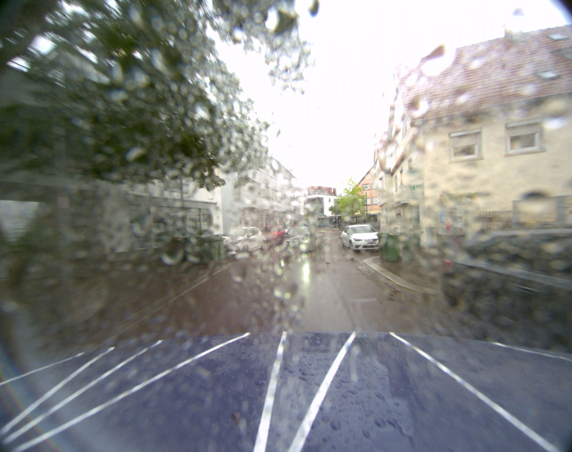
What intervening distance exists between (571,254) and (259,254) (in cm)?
1099

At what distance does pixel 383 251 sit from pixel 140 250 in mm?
11084

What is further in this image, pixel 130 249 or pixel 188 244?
pixel 130 249

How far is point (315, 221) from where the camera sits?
65.2 metres

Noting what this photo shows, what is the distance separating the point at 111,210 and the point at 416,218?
15229mm

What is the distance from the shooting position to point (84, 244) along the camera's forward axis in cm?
938

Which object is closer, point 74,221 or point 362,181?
point 74,221

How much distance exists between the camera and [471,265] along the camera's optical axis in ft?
8.91

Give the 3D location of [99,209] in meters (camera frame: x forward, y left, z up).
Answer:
(8.81, 7.90, 0.69)

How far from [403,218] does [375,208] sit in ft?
105

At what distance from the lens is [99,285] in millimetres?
4230

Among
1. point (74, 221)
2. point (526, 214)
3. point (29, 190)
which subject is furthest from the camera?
point (74, 221)

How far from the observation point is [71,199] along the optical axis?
9.72 m

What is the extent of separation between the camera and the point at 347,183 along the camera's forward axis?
22.6 m

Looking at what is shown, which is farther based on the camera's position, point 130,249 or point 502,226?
point 130,249

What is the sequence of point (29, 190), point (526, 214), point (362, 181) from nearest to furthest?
point (526, 214) → point (29, 190) → point (362, 181)

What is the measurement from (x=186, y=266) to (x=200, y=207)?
20.0 ft

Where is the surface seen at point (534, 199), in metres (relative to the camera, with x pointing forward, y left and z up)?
(8.20, -9.76, 1.06)

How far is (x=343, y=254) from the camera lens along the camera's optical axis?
1112cm

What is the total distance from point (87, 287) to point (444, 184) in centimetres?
1252

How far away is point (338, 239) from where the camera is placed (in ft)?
70.0

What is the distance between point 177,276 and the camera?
22.7 feet

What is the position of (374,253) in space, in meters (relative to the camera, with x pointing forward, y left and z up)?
(10.69, -4.59, -1.42)
